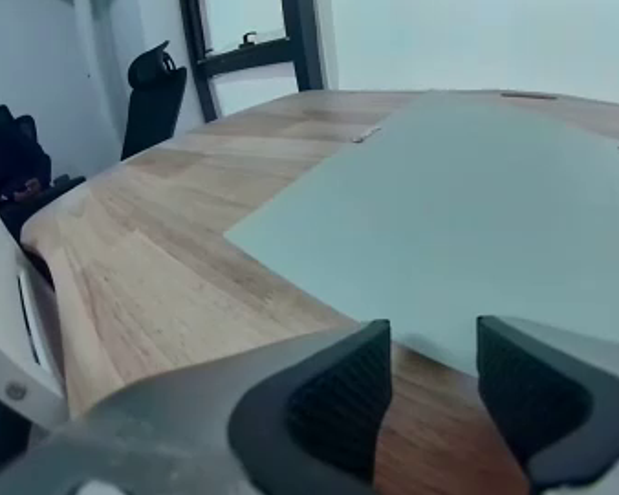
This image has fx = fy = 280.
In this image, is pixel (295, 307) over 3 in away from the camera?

Yes

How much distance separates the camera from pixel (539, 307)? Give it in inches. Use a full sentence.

In camera coordinates, pixel (539, 307) has a depth of 4.2 in.

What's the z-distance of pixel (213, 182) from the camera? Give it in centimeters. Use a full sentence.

Measured from the camera, pixel (213, 182) is 34.9 cm away.

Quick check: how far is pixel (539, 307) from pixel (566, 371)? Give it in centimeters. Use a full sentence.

As the crow flies, pixel (539, 307) to pixel (566, 371) is 7.4 cm.

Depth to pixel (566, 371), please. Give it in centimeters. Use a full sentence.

The distance between the lens and pixel (566, 371) is 5.1 cm.

